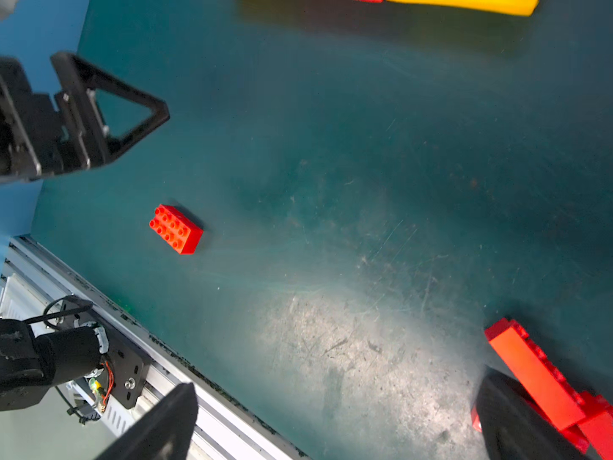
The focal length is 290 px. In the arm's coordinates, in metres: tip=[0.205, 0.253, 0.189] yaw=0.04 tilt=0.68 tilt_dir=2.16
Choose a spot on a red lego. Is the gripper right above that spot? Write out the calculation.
Red lego: at (171, 224)
Going straight down, the gripper lands at: (398, 315)
Error right in the picture: about -0.258 m
Error up in the picture: about 0.088 m
Picture right, in the arm's axes = (cos(yaw), sin(yaw)) = (cos(0.04), sin(0.04)) = (0.999, 0.040)
Picture up, in the arm's axes = (-sin(yaw), cos(yaw)) = (-0.040, 0.999)
Move = error right * picture right + error up * picture up = -0.258 * (0.999, 0.040) + 0.088 * (-0.040, 0.999) = (-0.261, 0.078) m
Target = tip + move = (0.205, 0.253) + (-0.261, 0.078) = (-0.056, 0.331) m
Length of the move = sqrt((-0.261)^2 + 0.078^2) = 0.272 m
Lined up (within 0.02 m)? 0.272 >= 0.02, so no
